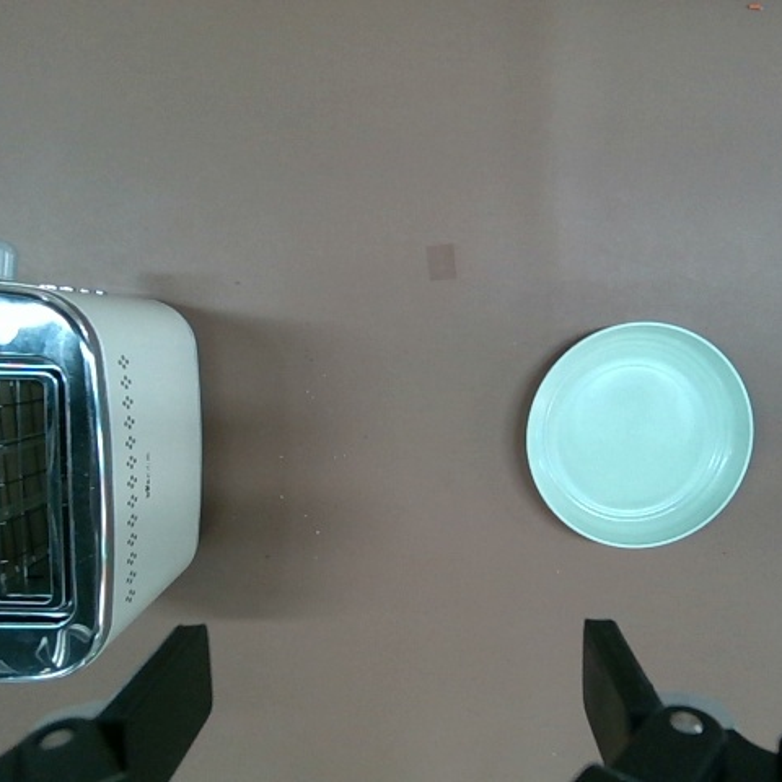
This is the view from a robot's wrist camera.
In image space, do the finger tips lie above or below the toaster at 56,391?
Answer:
below
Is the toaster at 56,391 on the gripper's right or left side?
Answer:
left
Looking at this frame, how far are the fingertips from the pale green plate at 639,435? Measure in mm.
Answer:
442
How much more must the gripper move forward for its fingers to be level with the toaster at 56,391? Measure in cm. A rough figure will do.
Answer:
21
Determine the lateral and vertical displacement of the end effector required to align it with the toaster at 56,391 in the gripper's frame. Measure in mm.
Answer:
left by 217 and up by 48
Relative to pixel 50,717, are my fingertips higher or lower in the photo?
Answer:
higher
